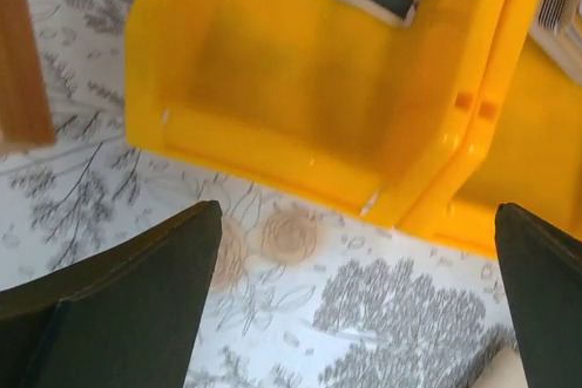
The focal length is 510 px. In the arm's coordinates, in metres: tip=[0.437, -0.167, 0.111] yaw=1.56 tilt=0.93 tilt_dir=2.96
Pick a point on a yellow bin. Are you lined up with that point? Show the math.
Yellow bin: at (310, 99)
Going straight down, the gripper lands at: (326, 197)
Offset right in the picture ≈ -0.003 m
Offset up in the picture ≈ 0.046 m
Picture right, in the arm's axes = (cos(yaw), sin(yaw)) = (cos(1.56), sin(1.56)) = (0.011, 1.000)
Picture up, in the arm's axes = (-sin(yaw), cos(yaw)) = (-1.000, 0.011)
Move = offset right × picture right + offset up × picture up = -0.003 × (0.011, 1.000) + 0.046 × (-1.000, 0.011) = (-0.046, -0.002) m
Target = tip + move = (0.437, -0.167) + (-0.046, -0.002) = (0.391, -0.169) m
Length of the move = √((-0.046)² + (-0.002)²) = 0.046 m
Lined up (within 0.02 m)? 0.046 ≥ 0.02, so no
